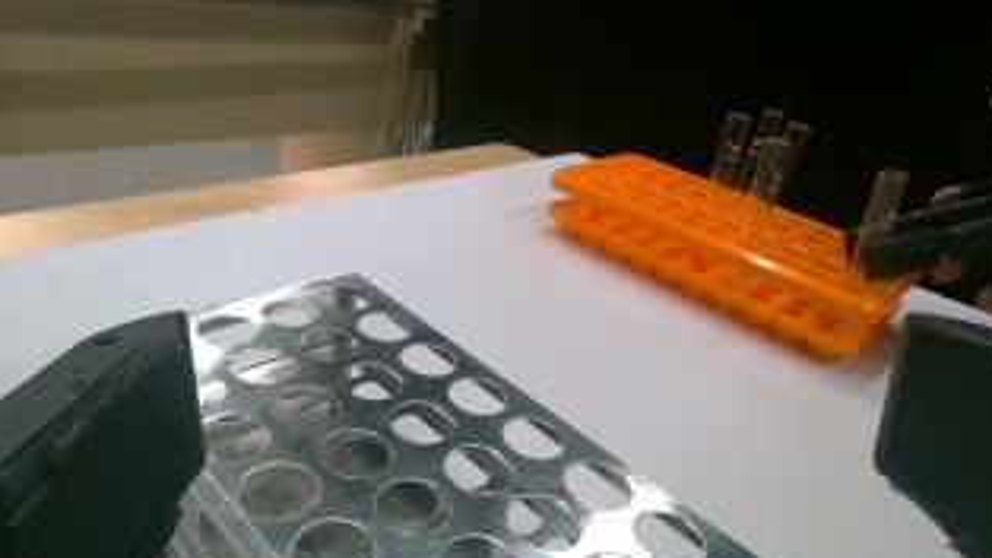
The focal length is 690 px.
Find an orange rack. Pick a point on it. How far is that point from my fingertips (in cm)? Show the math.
Where the fingertips would meet: pixel (527, 362), depth ≈ 11.2 cm
Orange rack: pixel (654, 217), depth ≈ 47.2 cm
Forward = object depth − fingertip depth = 47.2 − 11.2 = 36.0 cm
Right of the fingertips ≈ 12.2 cm
Down from the fingertips ≈ -7.9 cm
Total distance = √(forward² + right² + down²) = √(36.0² + 12.2² + (-7.9)²) = 38.8 cm
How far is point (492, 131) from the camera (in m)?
1.546
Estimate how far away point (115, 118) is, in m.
1.456
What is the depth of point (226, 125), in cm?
162.6
